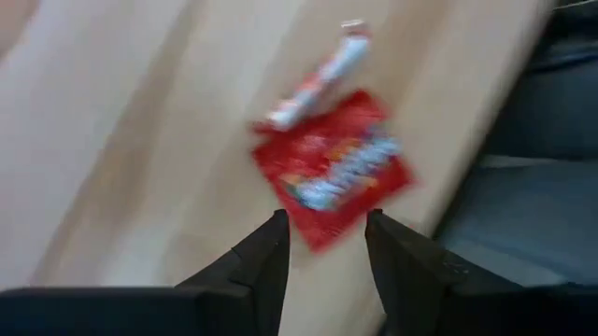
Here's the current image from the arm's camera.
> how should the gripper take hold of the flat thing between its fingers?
pinch it gently by the edges
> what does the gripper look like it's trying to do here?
it seems to be lining up to pick something up off the table.
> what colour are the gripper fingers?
black
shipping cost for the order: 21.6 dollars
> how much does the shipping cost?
the shipping costs 21.6 dollars.
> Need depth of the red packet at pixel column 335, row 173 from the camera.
0.170 meters.
